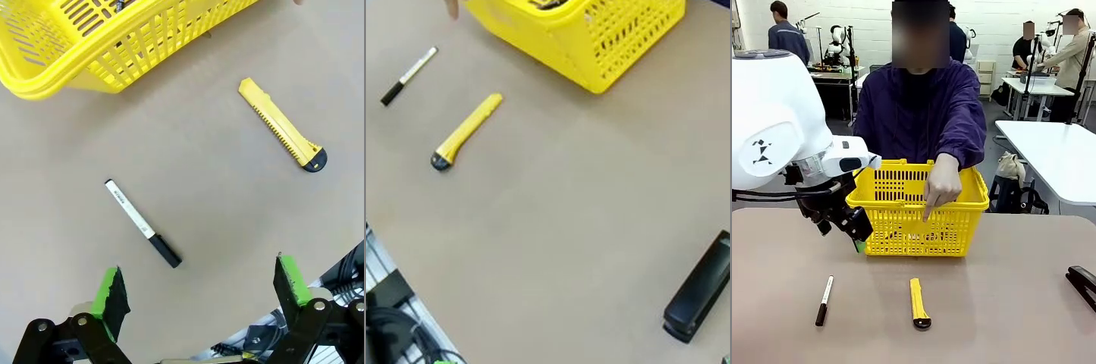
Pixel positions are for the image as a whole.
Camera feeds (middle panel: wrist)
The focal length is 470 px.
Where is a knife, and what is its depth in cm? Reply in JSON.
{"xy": [468, 130], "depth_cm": 68.1}
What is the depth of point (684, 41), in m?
0.61
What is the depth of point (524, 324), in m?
0.57
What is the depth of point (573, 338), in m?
0.53
